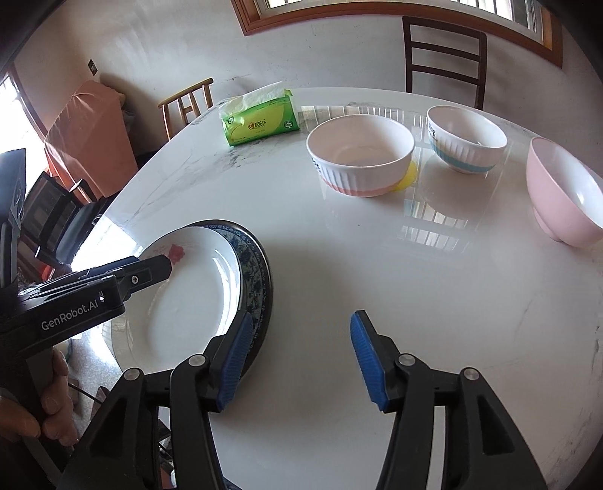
1. If you measured from the camera, would the spot at pixel (379, 419) or the spot at pixel (271, 192) be closer?
A: the spot at pixel (271, 192)
B: the spot at pixel (379, 419)
B
2. I want the depth gap: how far behind the spot at pixel (340, 266) is the spot at pixel (415, 101)?
A: 476 millimetres
B: 158 millimetres
C: 91 millimetres
D: 274 millimetres
B
3. What's the length of the vector from the spot at pixel (379, 419) to the spot at pixel (494, 231)?
A: 128 millimetres
B: 220 millimetres
B
